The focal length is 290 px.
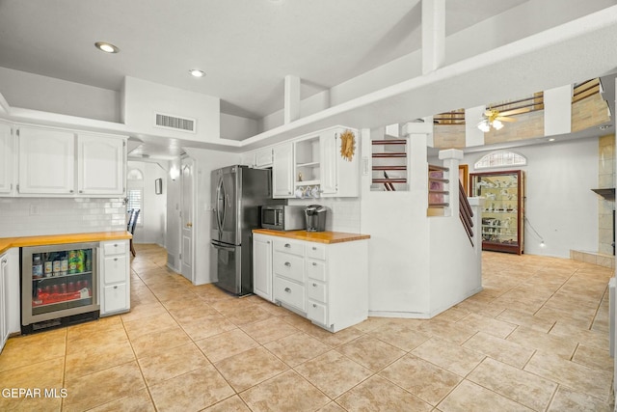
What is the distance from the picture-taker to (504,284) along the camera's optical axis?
15.6ft

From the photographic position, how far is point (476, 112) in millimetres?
7680

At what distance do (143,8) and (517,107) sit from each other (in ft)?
26.1

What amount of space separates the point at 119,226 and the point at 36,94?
73.6 inches

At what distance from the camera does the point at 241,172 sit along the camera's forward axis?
4141 millimetres

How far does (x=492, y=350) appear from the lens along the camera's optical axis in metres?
2.63

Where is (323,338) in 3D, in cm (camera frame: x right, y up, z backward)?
(15, -129, -287)

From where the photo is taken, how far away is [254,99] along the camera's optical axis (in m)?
4.53

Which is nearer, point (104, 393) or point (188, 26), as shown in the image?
point (104, 393)

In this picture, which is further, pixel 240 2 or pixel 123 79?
pixel 123 79

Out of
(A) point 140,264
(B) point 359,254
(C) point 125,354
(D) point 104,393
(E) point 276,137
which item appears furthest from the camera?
(A) point 140,264

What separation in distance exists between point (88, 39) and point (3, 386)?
301cm

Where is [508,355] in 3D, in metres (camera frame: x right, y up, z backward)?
(1.73, -1.29, -2.55)

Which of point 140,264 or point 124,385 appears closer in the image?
point 124,385

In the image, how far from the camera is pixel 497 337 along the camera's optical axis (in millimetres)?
2896

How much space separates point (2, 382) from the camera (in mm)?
2160

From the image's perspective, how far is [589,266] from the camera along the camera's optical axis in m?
5.94

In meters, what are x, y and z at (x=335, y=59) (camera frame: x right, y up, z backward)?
(0.30, 1.62, -3.25)

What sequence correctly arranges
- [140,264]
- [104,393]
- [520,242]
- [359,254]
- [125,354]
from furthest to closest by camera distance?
[520,242], [140,264], [359,254], [125,354], [104,393]

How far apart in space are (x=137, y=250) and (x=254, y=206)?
17.7 ft

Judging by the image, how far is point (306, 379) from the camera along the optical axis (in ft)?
7.21

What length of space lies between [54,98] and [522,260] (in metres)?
8.89

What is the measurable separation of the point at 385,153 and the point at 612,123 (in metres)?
4.73
